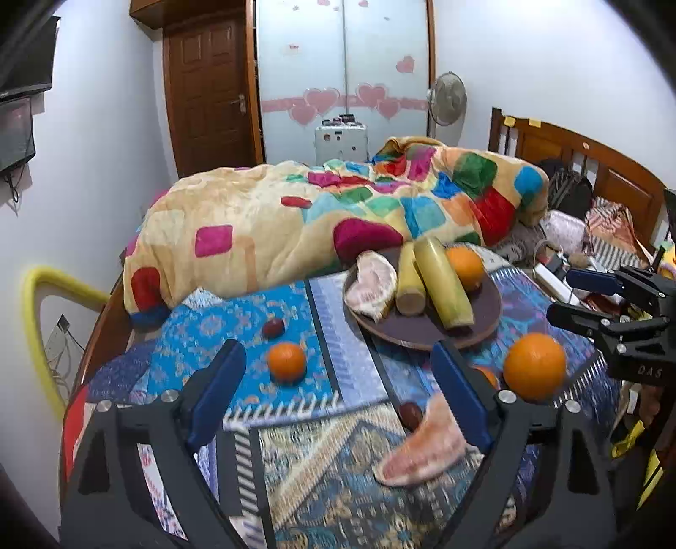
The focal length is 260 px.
From where this photo was taken, how far away is the surface at (384,313)?
a. 19.0 cm
b. 27.8 cm
c. 8.9 cm
d. 13.0 cm
b
How far off is the surface at (277,416) from whoever took this picture?
a. 72.0 cm
b. 30.3 cm
c. 19.6 cm
d. 46.7 cm
c
Depth of the surface at (359,216) from the viewer?
a. 31.6 cm
b. 56.4 cm
b
What depth would a depth sensor at the camera report for the surface at (389,415)?
a. 19.3 cm
b. 33.9 cm
a
